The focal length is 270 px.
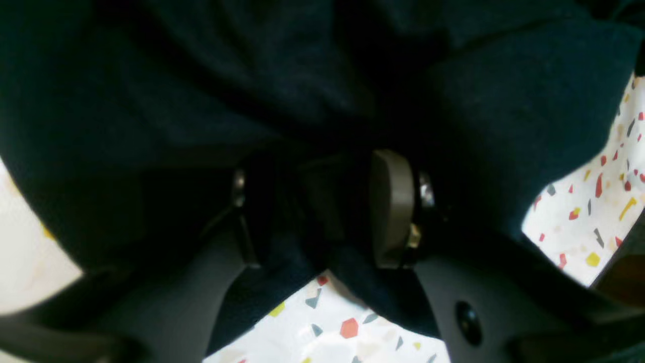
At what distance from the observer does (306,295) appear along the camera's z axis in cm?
14.3

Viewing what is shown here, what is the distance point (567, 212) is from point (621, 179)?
70 mm

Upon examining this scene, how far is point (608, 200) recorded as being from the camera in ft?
0.75

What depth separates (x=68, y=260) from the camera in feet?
0.33

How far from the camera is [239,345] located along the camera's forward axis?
135 mm

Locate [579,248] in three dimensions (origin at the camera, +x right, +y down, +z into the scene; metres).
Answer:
(0.210, 0.053, 0.225)

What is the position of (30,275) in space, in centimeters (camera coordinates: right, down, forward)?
(-11.0, 3.4, 9.9)

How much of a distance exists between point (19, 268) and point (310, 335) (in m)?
0.13

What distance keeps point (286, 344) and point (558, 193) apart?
0.712ft

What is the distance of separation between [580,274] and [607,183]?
0.08 metres

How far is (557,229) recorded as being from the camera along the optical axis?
0.21 meters

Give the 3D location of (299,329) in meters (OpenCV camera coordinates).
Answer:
(-0.015, 0.077, 0.145)

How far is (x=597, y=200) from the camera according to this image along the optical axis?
0.22 m

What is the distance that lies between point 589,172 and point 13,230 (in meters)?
0.34

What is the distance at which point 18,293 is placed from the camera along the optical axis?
3.90 inches

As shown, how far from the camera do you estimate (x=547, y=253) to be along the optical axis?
21.2 cm

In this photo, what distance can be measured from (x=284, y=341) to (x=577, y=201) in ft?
0.79

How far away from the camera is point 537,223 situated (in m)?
0.20
